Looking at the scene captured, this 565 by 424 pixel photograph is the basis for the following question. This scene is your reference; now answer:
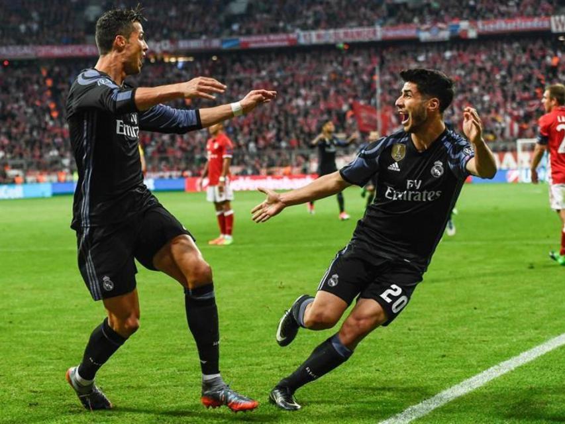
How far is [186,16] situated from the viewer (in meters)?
58.5

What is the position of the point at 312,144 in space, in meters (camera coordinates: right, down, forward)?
(0.76, -1.68, 23.12)

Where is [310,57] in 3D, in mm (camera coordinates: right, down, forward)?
(1715, -9311, 55749)

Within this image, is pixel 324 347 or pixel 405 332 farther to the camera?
pixel 405 332

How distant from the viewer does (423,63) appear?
5300 cm

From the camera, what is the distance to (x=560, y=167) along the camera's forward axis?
12.2 m

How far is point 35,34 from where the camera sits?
188ft

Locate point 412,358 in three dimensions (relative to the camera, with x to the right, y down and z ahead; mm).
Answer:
(989, 1118, 7054)

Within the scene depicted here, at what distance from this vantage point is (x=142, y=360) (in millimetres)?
7262

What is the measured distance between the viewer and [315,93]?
52.2 metres

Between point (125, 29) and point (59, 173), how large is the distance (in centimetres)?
3949

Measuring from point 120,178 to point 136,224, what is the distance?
302 millimetres

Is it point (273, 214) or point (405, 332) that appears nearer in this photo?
point (273, 214)

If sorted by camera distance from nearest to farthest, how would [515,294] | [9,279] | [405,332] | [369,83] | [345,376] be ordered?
[345,376]
[405,332]
[515,294]
[9,279]
[369,83]

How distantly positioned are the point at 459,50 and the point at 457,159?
48395mm

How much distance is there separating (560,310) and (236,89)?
4720 centimetres

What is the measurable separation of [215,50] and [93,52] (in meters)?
7.61

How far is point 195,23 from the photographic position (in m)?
57.9

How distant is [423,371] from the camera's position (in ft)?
21.6

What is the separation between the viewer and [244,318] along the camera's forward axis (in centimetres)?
913

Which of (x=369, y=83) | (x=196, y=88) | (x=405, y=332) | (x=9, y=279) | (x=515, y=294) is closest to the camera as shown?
(x=196, y=88)

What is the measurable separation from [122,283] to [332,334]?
2.99 metres

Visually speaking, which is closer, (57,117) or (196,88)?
(196,88)
